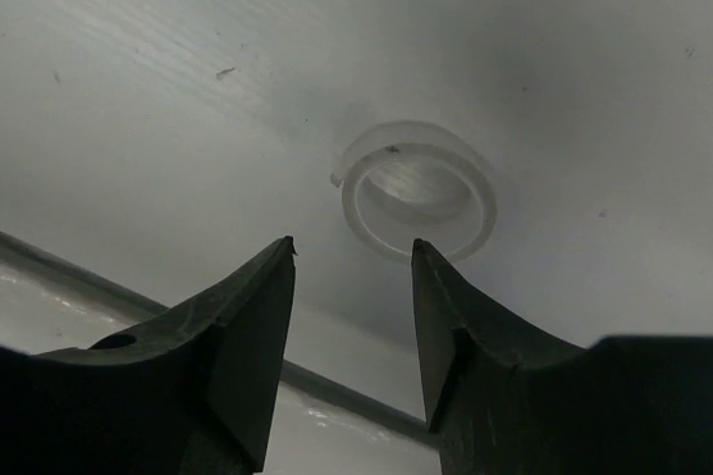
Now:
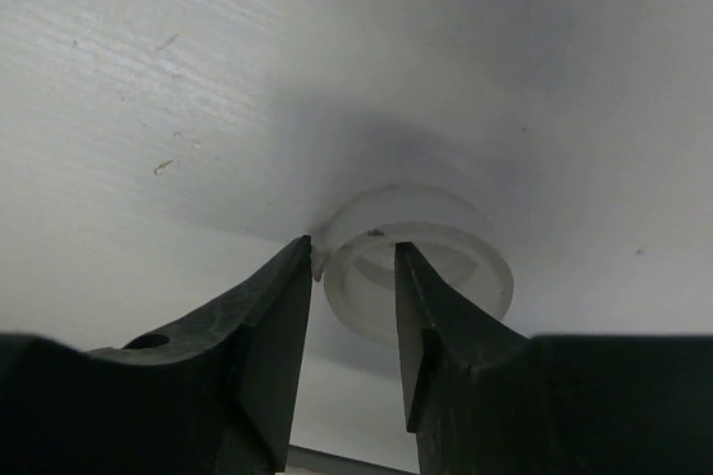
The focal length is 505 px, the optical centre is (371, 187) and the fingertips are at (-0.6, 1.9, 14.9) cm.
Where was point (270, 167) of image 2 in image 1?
[313, 87]
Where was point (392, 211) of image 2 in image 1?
[406, 138]
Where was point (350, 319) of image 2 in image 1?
[357, 226]
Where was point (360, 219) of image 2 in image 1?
[380, 141]
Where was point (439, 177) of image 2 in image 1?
[449, 120]
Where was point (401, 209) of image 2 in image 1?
[414, 137]
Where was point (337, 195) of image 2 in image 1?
[363, 120]
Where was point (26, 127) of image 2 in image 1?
[118, 16]
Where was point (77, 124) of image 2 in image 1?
[162, 21]
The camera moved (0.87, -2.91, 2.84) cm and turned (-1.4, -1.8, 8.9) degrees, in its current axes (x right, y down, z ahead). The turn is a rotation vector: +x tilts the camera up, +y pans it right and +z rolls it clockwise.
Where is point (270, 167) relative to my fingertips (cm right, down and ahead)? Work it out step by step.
Match in image 1: (313, 87)
Lens distortion: small
Corrected for the turn = (313, 87) rotated by (1.4, 1.8, -8.9) degrees = (313, 84)
Disparity in y = 84 - 167 = -83 px
Pixels from centre = 84 - 187 = -103 px
Depth = (focal length · move down - pixels from centre · move ahead) / disparity = (505 · (-2.91) - (-103) · 2.84) / (-83) = (-1469.55 - (-292.52)) / (-83) = -1177.03 / (-83) = 14.2 cm
Right of the camera = (x - centre x) · depth / focal length = (270 - 371) · 14.2 / 505 = -2.8 cm
Down from the camera = (y - centre y) · depth / focal length = (167 - 187) · 14.2 / 505 = -0.6 cm
Offset = (right, down, depth) - fingertips = (-2.8, -0.6, 14.2) - (-0.6, 1.9, 14.9) = (-2.2, -2.5, -0.7) cm
Between the fingers? no
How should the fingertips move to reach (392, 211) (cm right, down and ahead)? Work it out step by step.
Match in image 1: (406, 138)
Lens distortion: small
Corrected for the turn = (406, 138) rotated by (1.4, 1.8, -8.9) degrees = (413, 119)
Disparity in y = 119 - 211 = -92 px
Pixels from centre = 119 - 187 = -68 px
Depth = (focal length · move down - pixels from centre · move ahead) / disparity = (505 · (-2.91) - (-68) · 2.84) / (-92) = (-1469.55 - (-193.12)) / (-92) = -1276.43 / (-92) = 13.9 cm
Right of the camera = (x - centre x) · depth / focal length = (392 - 371) · 13.9 / 505 = 0.6 cm
Down from the camera = (y - centre y) · depth / focal length = (211 - 187) · 13.9 / 505 = 0.7 cm
Offset = (right, down, depth) - fingertips = (0.6, 0.7, 13.9) - (-0.6, 1.9, 14.9) = (1.2, -1.2, -1.0) cm
Between the fingers? maybe
